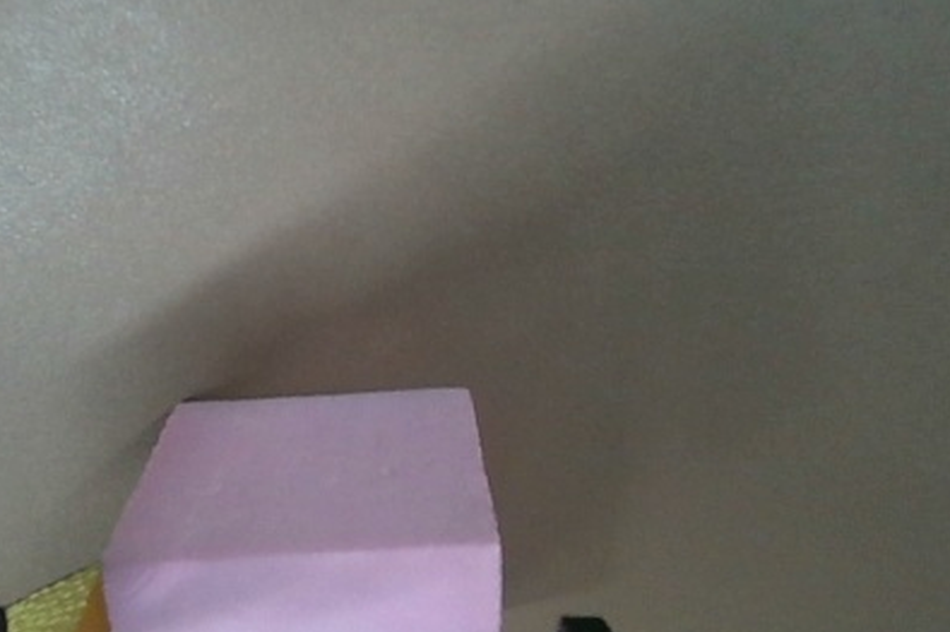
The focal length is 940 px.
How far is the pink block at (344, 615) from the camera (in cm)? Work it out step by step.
Physical size ≈ 6.1 cm
Endpoints: (110, 622), (498, 612)
Size in pixels = √((498 − 110)² + (622 − 612)²) = 388 px
Distance from the camera = focal length × physical size ÷ size in pixels = 940 × 6.1 ÷ 388 = 14.8 cm
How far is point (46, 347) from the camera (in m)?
0.195
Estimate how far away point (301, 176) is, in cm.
18.3
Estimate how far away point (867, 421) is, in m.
0.199
